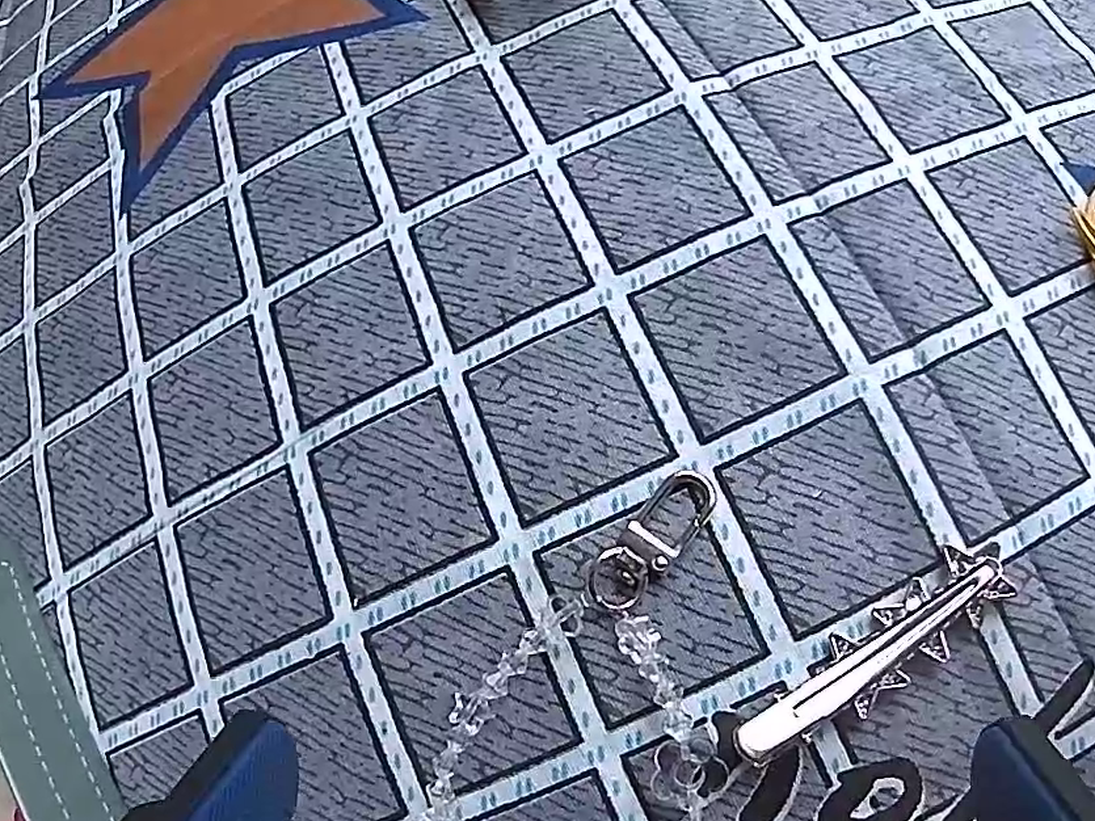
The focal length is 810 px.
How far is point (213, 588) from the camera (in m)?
0.167
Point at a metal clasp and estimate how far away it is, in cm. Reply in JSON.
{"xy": [624, 569], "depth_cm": 15.9}
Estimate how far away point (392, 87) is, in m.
0.199
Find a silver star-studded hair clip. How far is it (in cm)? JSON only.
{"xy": [909, 628], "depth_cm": 14.6}
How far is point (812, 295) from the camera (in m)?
0.170
